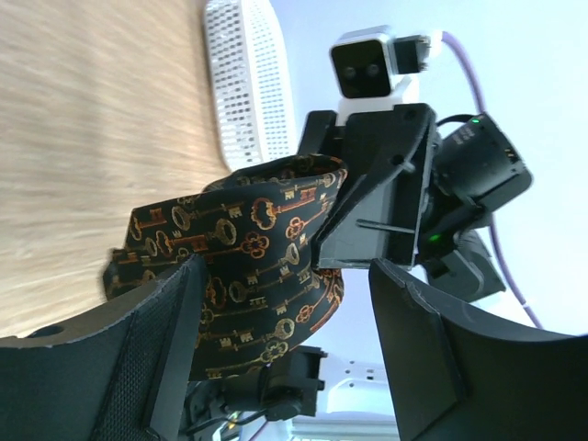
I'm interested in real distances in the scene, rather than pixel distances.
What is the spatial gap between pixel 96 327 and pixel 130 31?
1.447 feet

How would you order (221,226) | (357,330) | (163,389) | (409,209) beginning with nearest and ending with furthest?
1. (163,389)
2. (221,226)
3. (409,209)
4. (357,330)

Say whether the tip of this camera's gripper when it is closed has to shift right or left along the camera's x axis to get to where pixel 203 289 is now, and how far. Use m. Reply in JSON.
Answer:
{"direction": "left", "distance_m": 0.034}

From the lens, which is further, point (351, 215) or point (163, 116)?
point (163, 116)

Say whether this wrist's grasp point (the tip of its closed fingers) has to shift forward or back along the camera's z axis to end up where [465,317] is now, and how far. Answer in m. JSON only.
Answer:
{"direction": "back", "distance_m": 0.066}

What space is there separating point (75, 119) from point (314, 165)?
258 millimetres

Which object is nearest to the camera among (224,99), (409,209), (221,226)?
(221,226)

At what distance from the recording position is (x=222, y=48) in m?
0.58

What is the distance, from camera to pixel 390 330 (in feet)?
0.39

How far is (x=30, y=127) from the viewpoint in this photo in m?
0.28

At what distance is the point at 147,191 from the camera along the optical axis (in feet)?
1.35

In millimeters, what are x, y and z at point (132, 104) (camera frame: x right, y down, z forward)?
(-182, -133, 403)

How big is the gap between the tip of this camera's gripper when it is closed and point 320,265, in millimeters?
21

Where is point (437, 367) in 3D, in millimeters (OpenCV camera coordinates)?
(33, 34, 83)

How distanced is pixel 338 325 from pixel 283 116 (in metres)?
0.48

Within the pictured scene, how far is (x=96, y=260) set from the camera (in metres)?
0.33

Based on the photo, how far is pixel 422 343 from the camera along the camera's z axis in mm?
92

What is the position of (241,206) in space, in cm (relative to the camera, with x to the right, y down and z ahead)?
(-2.0, -0.6, 13.5)

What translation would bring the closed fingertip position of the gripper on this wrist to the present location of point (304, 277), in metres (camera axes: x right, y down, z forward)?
(0.007, 0.005, 0.007)

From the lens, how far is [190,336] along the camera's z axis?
12.8 centimetres

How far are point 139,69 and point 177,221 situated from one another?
0.36 meters

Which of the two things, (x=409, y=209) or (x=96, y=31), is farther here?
(x=96, y=31)

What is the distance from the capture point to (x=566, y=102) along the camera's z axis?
2.207 ft

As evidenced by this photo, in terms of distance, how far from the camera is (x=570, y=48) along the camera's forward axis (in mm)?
666

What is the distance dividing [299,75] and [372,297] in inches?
29.03

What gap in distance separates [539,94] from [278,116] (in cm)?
51.6

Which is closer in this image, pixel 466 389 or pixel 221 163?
pixel 466 389
